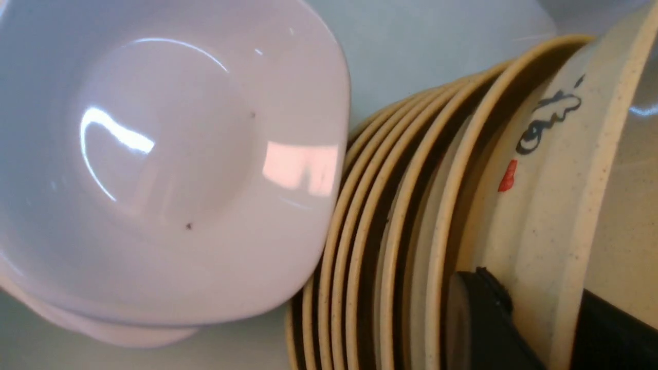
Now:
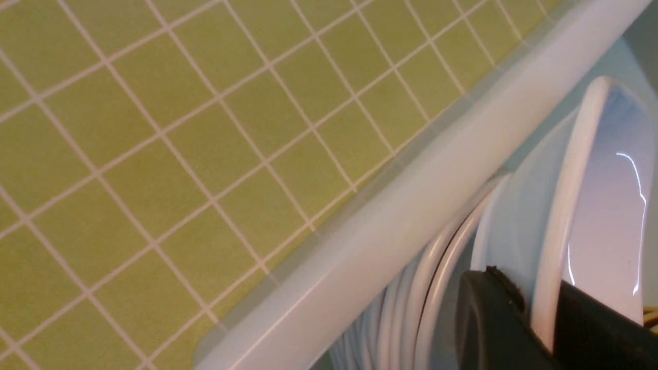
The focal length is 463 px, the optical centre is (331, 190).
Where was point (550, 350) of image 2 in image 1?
on the gripper
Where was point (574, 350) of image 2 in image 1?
on the gripper
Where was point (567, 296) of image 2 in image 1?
on the gripper
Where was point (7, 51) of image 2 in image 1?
out of view
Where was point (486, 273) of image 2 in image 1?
on the gripper
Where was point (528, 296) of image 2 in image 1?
on the gripper
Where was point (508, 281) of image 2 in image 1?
on the gripper
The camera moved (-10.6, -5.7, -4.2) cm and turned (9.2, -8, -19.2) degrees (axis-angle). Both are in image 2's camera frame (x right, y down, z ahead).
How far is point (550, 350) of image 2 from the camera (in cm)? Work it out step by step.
In image 1: it moves with the camera, so can't triangulate
Estimated depth ≈ 8.8 cm
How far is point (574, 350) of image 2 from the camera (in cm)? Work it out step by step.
In image 1: it moves with the camera, so can't triangulate
Estimated depth ≈ 8.7 cm
